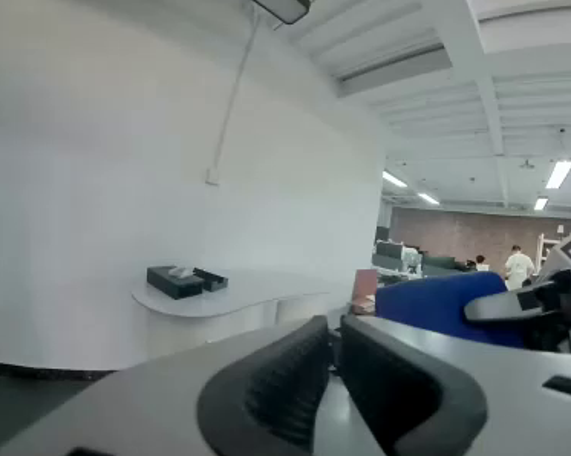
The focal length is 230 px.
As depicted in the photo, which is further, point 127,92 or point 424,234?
point 424,234

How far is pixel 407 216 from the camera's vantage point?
5.11 metres

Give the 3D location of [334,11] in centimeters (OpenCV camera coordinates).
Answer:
(27.6, -149.1, 117.2)

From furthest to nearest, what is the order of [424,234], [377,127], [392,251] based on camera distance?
[424,234], [392,251], [377,127]

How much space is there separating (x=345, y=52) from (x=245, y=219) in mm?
1589

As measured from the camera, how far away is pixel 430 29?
3.400ft

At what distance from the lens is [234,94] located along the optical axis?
1.39 m

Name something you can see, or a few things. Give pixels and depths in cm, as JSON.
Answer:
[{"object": "cloth", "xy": [443, 303], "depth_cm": 19.4}, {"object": "table", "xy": [241, 294], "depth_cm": 114.5}]

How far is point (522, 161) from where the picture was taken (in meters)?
1.81

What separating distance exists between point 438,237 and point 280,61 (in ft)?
17.24

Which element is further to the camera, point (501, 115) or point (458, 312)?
point (501, 115)

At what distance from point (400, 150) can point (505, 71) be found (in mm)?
2385

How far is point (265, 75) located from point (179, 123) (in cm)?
72.8

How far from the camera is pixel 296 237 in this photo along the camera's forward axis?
73.86 inches

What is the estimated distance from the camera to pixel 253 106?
1.49 metres

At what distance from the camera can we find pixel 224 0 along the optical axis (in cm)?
118.2

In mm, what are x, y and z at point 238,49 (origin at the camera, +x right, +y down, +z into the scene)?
(-372, -1207, 1334)

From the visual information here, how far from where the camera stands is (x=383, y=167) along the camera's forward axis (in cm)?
254.4
